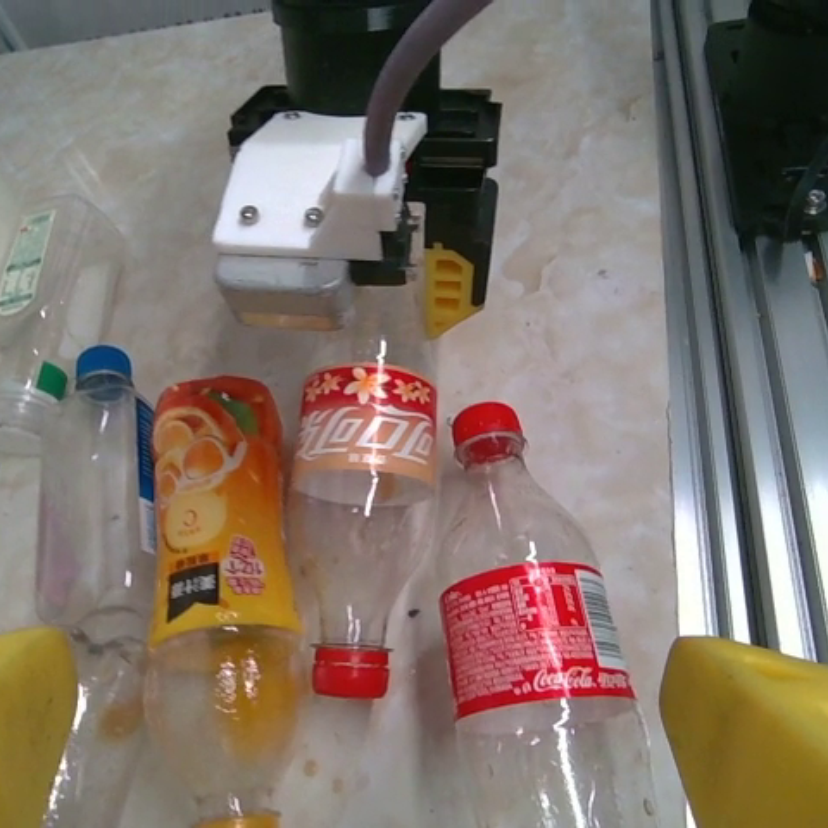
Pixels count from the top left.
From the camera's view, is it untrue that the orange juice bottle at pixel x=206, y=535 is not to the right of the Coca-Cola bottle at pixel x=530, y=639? No.
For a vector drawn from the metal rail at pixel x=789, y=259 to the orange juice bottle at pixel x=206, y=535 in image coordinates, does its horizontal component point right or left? Left.
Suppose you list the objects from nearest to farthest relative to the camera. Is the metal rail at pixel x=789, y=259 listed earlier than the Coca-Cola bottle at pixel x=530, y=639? No.
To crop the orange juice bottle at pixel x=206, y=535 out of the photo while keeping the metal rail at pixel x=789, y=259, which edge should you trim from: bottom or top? Bottom.
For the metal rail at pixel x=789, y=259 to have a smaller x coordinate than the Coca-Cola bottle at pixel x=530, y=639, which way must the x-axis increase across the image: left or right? Left.
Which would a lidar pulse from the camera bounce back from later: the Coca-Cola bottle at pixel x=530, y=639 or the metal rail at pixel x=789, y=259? The metal rail.
